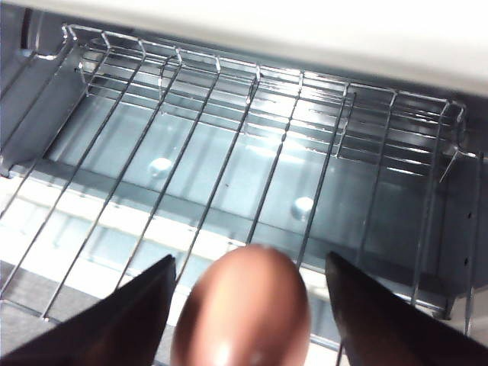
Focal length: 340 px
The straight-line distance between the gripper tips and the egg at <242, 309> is 27 millimeters.
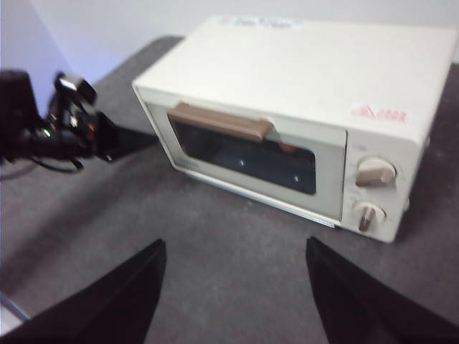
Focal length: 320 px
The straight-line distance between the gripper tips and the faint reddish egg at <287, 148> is 274 millimeters.
